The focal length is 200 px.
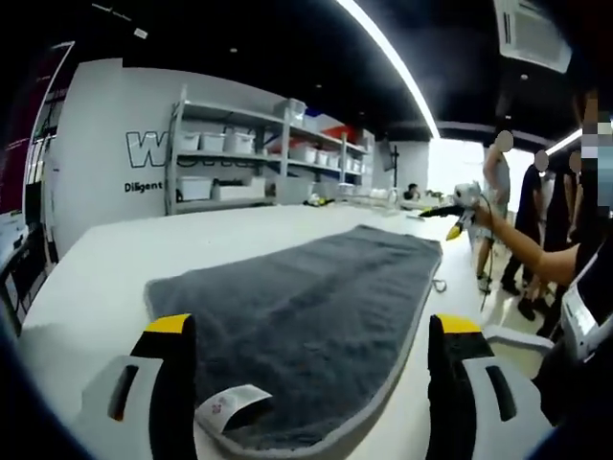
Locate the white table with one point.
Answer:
[114,259]

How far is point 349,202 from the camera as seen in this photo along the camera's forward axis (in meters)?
1.58

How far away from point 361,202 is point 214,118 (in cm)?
224.4

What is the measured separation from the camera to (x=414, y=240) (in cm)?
60.8

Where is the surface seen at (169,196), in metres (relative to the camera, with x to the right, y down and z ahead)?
(-1.749, -0.399, 2.038)

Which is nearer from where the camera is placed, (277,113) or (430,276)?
(430,276)

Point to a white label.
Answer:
(230, 402)

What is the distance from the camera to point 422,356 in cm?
15.6

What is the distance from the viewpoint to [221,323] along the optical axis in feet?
0.64

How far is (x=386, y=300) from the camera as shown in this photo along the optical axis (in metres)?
0.27

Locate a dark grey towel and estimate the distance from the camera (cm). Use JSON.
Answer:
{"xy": [316, 297], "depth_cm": 27.3}

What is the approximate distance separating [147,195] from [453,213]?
2.85m

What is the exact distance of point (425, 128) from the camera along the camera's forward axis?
4397mm

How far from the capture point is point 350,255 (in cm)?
45.5

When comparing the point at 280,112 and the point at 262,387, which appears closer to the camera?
the point at 262,387

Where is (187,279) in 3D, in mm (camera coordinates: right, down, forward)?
(-202, 81, 281)

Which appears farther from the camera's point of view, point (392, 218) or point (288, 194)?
point (288, 194)

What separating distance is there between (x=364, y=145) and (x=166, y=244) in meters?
5.35

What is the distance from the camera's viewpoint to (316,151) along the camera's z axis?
326.8 centimetres

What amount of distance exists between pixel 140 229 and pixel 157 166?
2.00 m
